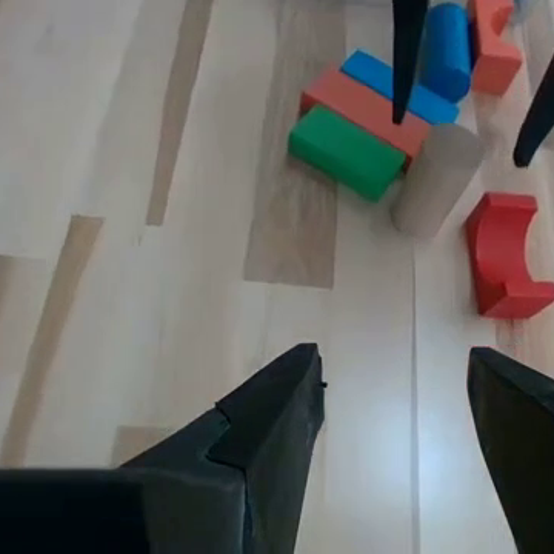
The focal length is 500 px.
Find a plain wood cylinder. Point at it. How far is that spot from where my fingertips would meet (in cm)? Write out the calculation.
Where the fingertips would meet: pixel (398, 363), depth ≈ 10.9 cm
Plain wood cylinder: pixel (445, 163), depth ≈ 22.6 cm
Ahead = object depth - fingertip depth = 22.6 - 10.9 = 11.7 cm
Right of the fingertips ≈ 3.3 cm
Down from the fingertips ≈ -7.0 cm
Straight-line distance = √(ahead² + right² + down²) = √(11.7² + 3.3² + (-7.0)²) = 14.0 cm
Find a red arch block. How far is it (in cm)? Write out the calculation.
Position in the image: (514, 297)
Edges: (498, 192), (520, 318)
Size in pixels = √((520 - 498)² + (318 - 192)²) = 128 px
True size ≈ 6.7 cm
Depth = focal length × true size / size in pixels = 500 × 6.7 / 128 = 26.2 cm
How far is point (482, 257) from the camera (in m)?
0.269
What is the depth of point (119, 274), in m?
0.239
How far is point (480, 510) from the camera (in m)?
0.224
